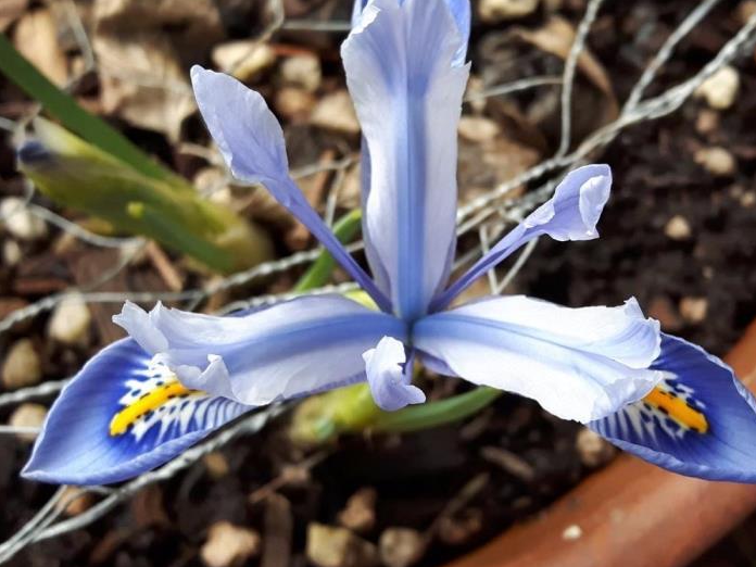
larger camera distance the rock fragment at pixel (338, 551) or the iris flower:
rock fragment
the surface at (141, 87) / the upright standard petal at pixel (410, 130) distance (centimeters):
6
deeper of the surface at (98, 282) and the upright standard petal at pixel (410, 130):
surface at (98, 282)
lens-to-blue iris petal at pixel (142, 427) distance (centimeters):
14
